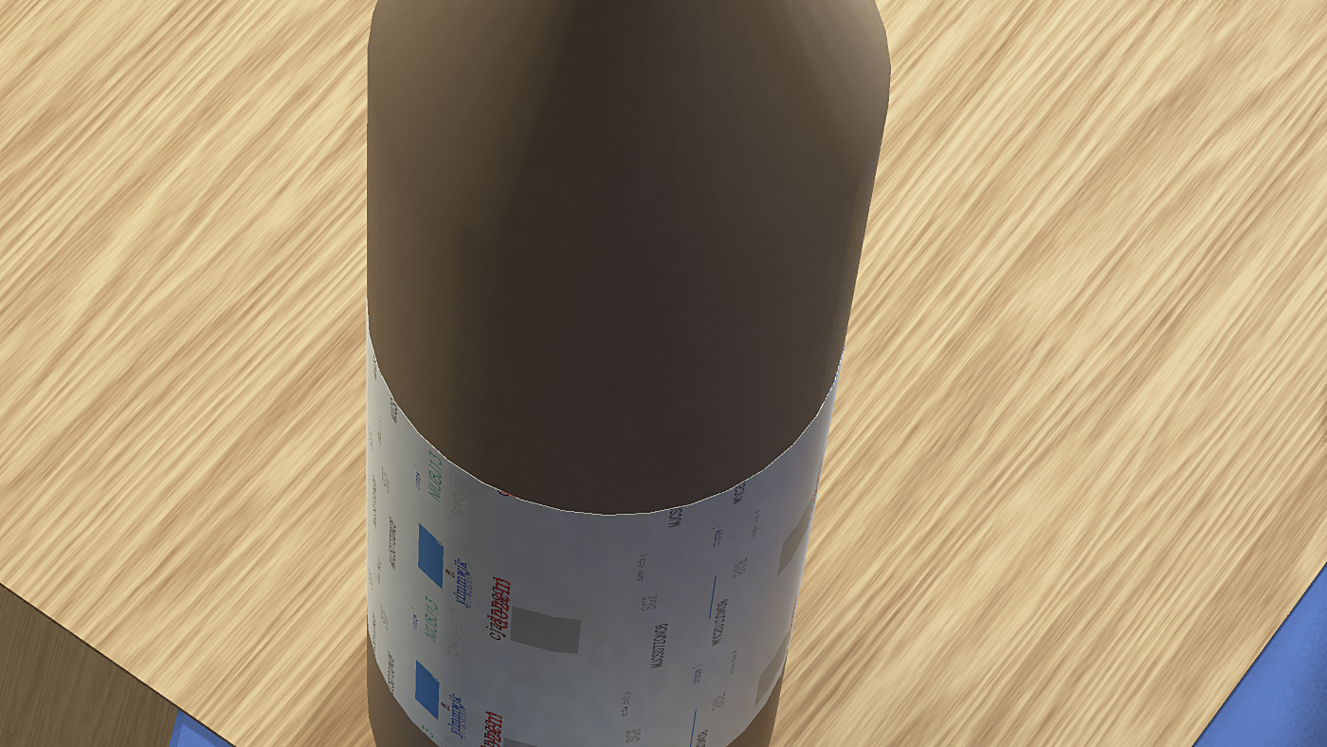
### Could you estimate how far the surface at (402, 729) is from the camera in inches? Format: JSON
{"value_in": 34.0}

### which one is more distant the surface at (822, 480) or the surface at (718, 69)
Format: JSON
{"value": "surface at (822, 480)"}

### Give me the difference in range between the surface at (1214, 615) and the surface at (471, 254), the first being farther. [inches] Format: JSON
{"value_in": 9.1}

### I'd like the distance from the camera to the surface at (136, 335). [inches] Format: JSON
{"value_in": 37.2}

